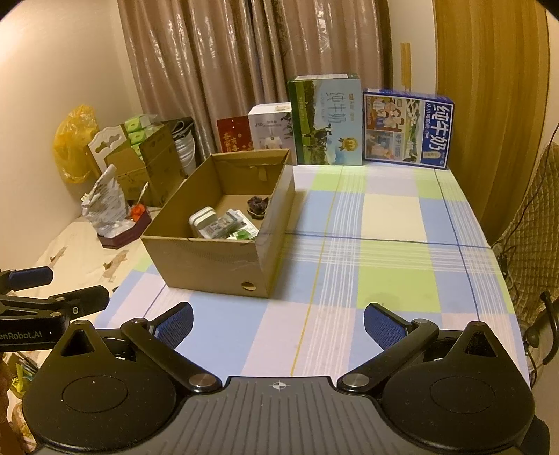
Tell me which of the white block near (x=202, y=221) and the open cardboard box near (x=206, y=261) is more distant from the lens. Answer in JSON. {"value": "white block"}
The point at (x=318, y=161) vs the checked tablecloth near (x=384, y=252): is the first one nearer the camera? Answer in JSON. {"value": false}
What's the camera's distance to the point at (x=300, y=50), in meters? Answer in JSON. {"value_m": 1.286}
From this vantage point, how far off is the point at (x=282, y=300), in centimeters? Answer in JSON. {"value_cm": 44.0}
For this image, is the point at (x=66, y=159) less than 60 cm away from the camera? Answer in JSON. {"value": false}
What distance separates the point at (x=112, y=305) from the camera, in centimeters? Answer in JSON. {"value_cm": 46.5}
